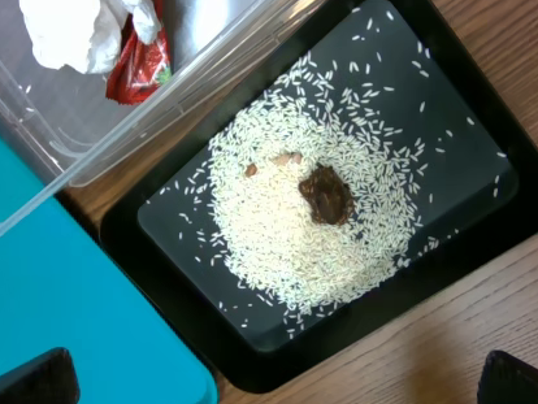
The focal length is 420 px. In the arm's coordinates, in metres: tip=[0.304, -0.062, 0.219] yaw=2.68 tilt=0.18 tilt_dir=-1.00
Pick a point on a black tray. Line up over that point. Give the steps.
Black tray: at (482, 224)
Going straight down, the gripper lands at: (324, 165)
Offset right in the image ≈ 0.114 m
Offset up in the image ≈ -0.038 m
Image right, in the arm's axes = (cos(yaw), sin(yaw)) = (cos(2.68), sin(2.68)) = (-0.895, 0.445)
Image up, in the arm's axes = (-sin(yaw), cos(yaw)) = (-0.445, -0.895)
Move = offset right · image right + offset up · image up = 0.114 · (-0.895, 0.445) + (-0.038) · (-0.445, -0.895) = (-0.085, 0.085) m
Target = tip + move = (0.304, -0.062) + (-0.085, 0.085) = (0.219, 0.023) m
Distance to move = √((-0.085)² + 0.085²) = 0.120 m
Already lined up (within 0.02 m)? 0.120 ≥ 0.02, so no
